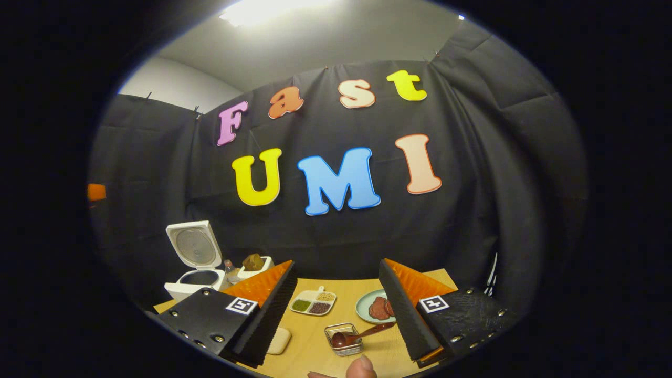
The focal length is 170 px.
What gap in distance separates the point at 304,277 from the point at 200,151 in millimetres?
1151

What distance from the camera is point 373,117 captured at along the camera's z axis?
697 mm

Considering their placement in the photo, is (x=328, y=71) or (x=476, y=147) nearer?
(x=476, y=147)

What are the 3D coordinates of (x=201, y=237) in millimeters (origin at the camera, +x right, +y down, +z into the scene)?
(-554, 209, 499)

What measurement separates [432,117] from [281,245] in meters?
1.046

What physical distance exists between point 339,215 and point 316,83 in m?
0.822

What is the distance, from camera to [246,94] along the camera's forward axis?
2.728 feet

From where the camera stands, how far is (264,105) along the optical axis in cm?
80.3

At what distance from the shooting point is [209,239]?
1.669ft

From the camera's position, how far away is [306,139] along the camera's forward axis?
2.472 ft

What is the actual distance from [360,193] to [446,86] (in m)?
0.828

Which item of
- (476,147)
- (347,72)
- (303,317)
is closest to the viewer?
(303,317)

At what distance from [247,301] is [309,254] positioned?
759mm

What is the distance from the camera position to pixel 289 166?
76.7 cm

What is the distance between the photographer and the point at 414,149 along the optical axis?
0.656m

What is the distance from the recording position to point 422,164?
648 millimetres

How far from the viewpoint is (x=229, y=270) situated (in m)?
0.504

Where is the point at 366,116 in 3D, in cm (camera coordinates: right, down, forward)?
(13.7, -40.2, 70.4)

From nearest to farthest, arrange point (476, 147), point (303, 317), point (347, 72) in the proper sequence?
point (303, 317), point (476, 147), point (347, 72)

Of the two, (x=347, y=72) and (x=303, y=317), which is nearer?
(x=303, y=317)

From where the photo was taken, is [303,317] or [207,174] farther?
[207,174]

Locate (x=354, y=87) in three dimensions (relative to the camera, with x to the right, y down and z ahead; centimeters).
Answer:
(9.0, -62.2, 71.8)

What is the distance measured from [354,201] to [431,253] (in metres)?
0.458
